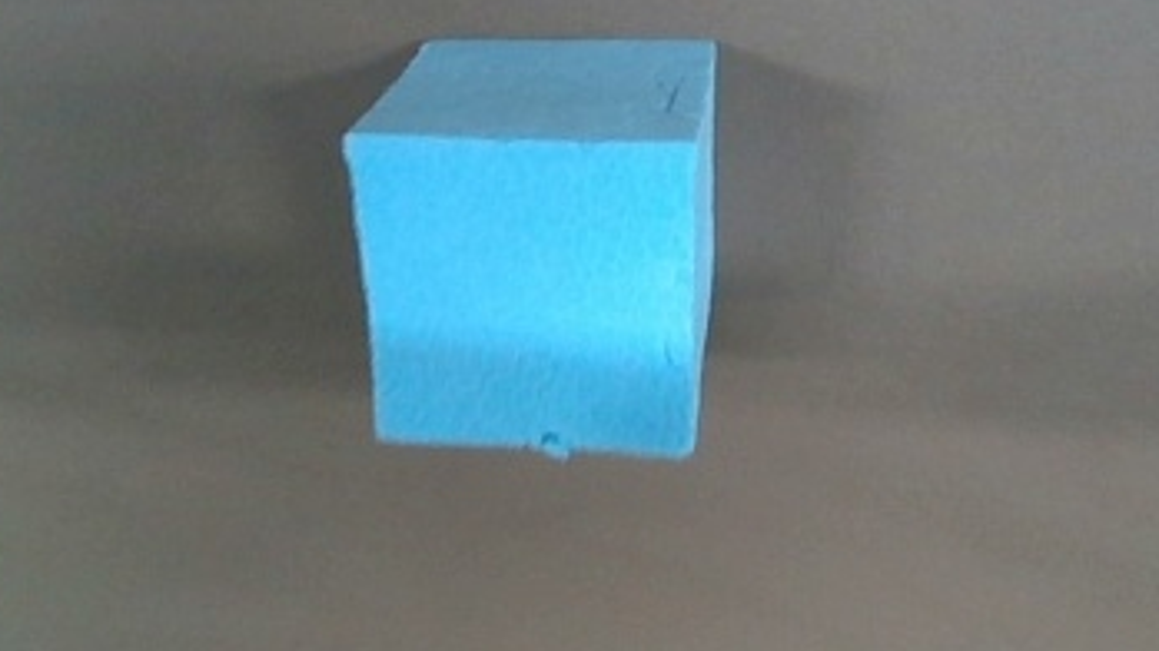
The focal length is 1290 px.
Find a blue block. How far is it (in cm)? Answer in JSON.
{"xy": [533, 174], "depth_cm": 21.7}
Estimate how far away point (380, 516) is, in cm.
32.6
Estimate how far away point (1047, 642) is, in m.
0.31
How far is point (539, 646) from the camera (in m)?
0.34
